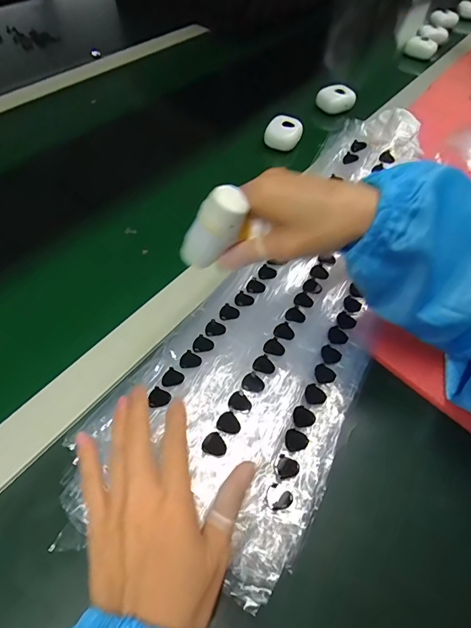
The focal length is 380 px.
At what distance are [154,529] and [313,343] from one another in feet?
0.625

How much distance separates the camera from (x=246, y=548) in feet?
0.799

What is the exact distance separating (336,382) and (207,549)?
0.538 ft

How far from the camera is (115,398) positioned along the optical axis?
0.295 m

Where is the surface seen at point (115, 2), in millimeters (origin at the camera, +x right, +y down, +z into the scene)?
(-262, -679, 830)

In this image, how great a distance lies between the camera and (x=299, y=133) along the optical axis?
51.8 centimetres

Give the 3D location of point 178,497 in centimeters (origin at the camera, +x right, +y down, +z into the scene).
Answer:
(-3.2, 10.1, 21.1)

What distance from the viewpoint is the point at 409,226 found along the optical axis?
0.758 feet

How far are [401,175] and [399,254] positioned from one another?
5.0 centimetres

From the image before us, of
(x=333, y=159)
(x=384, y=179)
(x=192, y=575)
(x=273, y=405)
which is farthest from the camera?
(x=333, y=159)

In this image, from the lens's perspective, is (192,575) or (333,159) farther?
(333,159)

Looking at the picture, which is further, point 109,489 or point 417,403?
point 417,403

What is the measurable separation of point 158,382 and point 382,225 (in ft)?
0.642

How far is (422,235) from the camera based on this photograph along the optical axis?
232 mm

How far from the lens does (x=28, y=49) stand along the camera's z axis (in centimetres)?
67.1

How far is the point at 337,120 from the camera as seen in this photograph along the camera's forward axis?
584 mm

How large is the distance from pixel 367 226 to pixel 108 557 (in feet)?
0.777

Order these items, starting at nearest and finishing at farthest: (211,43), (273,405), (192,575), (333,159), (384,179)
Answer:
(192,575)
(384,179)
(273,405)
(333,159)
(211,43)

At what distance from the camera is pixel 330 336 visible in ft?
1.094

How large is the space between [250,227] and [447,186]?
129mm

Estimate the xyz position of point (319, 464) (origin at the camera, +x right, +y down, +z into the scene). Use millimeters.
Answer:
(61, 110, 277)

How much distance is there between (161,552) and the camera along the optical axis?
0.195 metres

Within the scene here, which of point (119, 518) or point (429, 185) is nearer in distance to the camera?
point (119, 518)
